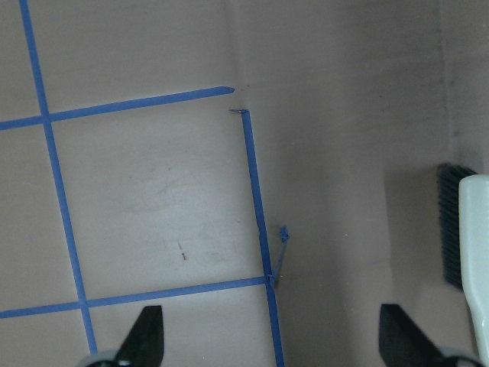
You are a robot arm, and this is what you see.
Which direction and how far sideways to align the fingertips with the brush handle near (474, 186) in mm? Positive means left.
-227
What is the projected distance from the fingertips to the brush handle near (474, 186) along the approach direction in mm?
220
